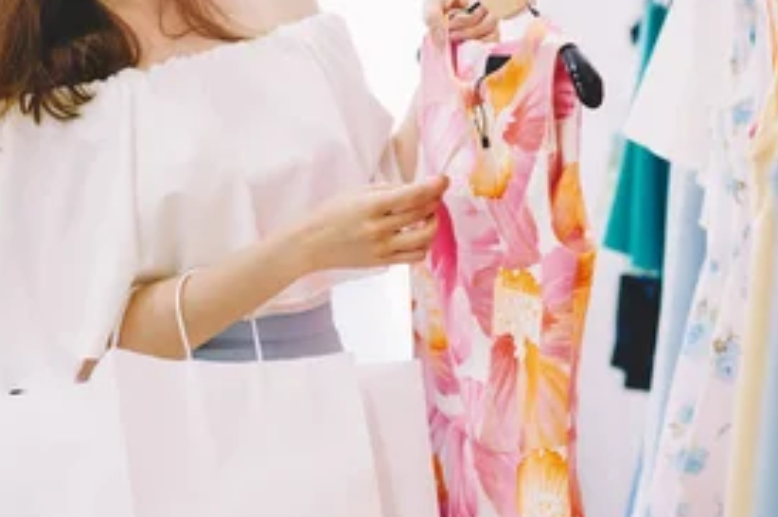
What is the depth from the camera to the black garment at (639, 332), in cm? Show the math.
Edges: (641, 273), (630, 390)
True size across the line of sight ≈ 16.8 cm
Size in the image = √((641 - 630)² + (390 - 273)²) = 118 px
Focal length ≈ 1460 px
Distance from the camera = focal length × true size / size in the image = 1460 × 16.8 / 118 = 207.9 cm
